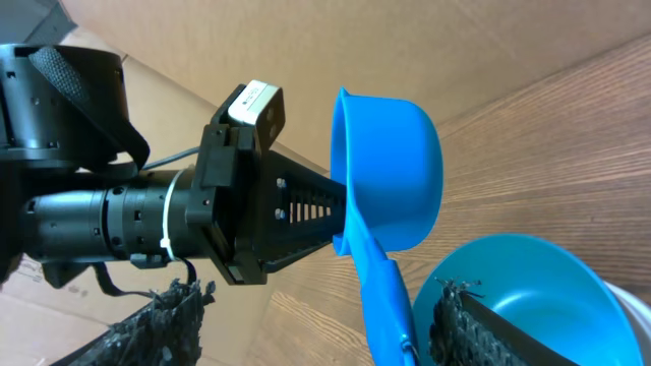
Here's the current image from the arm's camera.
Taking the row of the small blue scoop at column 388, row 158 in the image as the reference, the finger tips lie below it.
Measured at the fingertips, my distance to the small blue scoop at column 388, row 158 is 7.4 cm.
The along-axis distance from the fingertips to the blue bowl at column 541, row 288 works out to 12.2 cm.
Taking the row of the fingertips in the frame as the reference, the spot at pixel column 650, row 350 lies below it.
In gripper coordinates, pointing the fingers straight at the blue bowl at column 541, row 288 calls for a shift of 16.6 cm to the right and 10.6 cm down.
